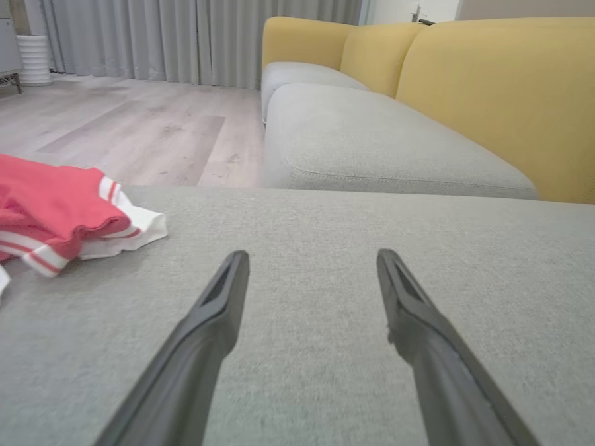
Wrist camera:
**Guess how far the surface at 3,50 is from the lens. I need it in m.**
Roughly 2.13 meters

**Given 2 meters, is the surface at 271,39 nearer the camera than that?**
No

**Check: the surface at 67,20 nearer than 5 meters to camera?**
Yes

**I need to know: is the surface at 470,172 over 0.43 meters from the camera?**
Yes

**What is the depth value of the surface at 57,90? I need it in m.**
Roughly 2.52 meters

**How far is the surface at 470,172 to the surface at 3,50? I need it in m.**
Roughly 2.92 meters

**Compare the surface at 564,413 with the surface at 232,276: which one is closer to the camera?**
The surface at 232,276

